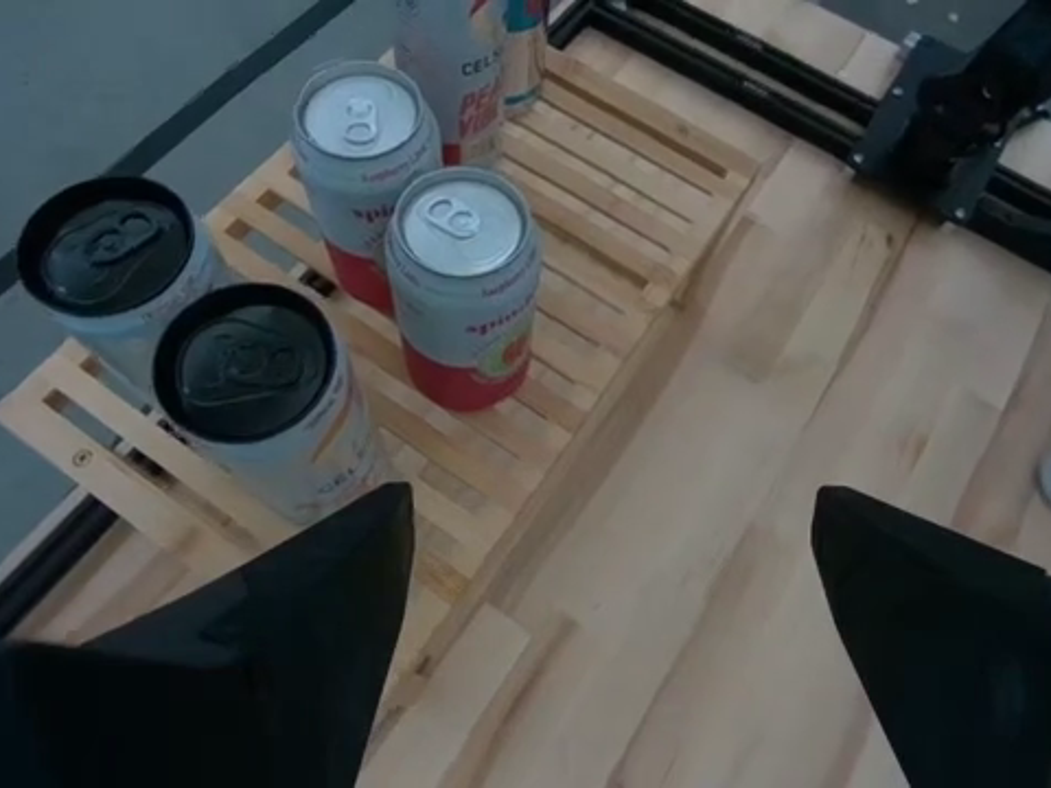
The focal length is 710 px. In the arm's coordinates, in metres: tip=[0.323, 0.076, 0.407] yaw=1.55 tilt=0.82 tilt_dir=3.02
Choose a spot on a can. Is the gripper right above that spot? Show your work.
Can: at (463, 239)
Going straight down, the gripper lands at: (514, 705)
Error right in the picture: about -0.037 m
Error up in the picture: about 0.150 m
Picture right, in the arm's axes = (cos(yaw), sin(yaw)) = (cos(1.55), sin(1.55)) = (0.021, 1.000)
Picture up, in the arm's axes = (-sin(yaw), cos(yaw)) = (-1.000, 0.021)
Move = error right * picture right + error up * picture up = -0.037 * (0.021, 1.000) + 0.150 * (-1.000, 0.021) = (-0.151, -0.034) m
New position = tip + move = (0.323, 0.076) + (-0.151, -0.034) = (0.172, 0.042) m
Distance to move = sqrt((-0.151)^2 + (-0.034)^2) = 0.155 m
Lined up (within 0.02 m)? 0.155 >= 0.02, so no
